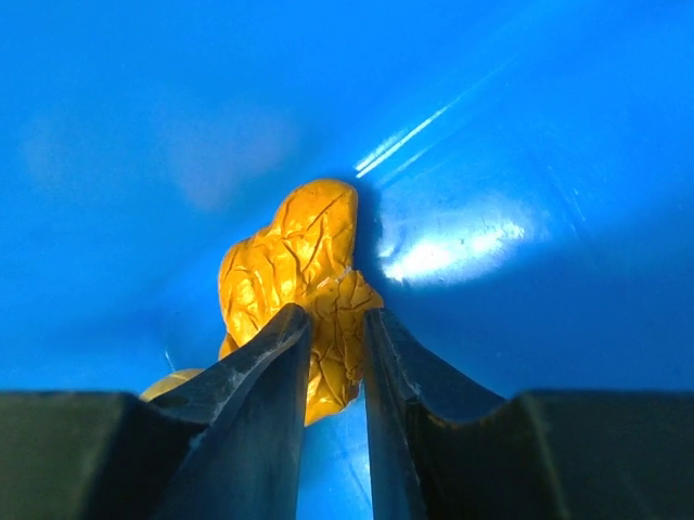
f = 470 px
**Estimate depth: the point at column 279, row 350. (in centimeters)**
10.2

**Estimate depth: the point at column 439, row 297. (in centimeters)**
15.1

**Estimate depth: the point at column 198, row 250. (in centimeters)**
18.1

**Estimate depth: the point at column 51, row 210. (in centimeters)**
12.1

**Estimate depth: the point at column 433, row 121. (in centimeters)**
14.7

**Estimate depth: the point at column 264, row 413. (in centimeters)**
7.7

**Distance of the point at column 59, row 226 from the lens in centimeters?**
12.9

